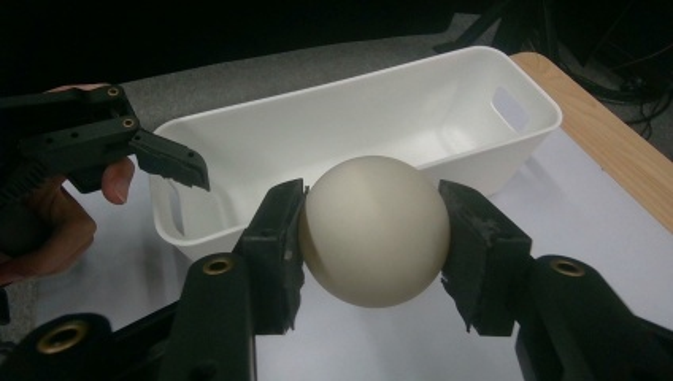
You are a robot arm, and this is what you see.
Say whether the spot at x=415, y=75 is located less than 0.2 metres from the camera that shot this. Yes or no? No.
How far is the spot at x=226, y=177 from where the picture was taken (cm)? 29.1
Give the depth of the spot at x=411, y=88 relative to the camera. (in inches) 11.4
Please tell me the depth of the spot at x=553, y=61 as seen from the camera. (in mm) 1232
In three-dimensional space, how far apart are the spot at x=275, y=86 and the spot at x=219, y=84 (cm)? 21.6
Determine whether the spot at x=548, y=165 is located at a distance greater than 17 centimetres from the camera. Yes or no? Yes.
